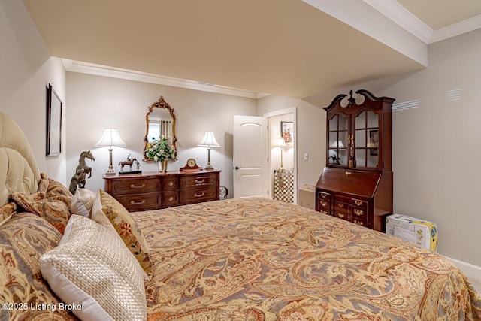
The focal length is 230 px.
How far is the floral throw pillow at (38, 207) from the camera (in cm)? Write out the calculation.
Edge pixels: (10, 195), (65, 228)
True span ≈ 27.8 cm
Span in pixels = √((65 − 10)² + (228 − 195)²) = 64 px
Distance = focal length × true span / span in pixels = 230 × 27.8 / 64 = 99.9 cm
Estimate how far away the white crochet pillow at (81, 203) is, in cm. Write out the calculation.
Edge pixels: (86, 188), (78, 215)
True span ≈ 14.0 cm
Span in pixels = √((86 − 78)² + (215 − 188)²) = 28 px
Distance = focal length × true span / span in pixels = 230 × 14.0 / 28 = 115.0 cm
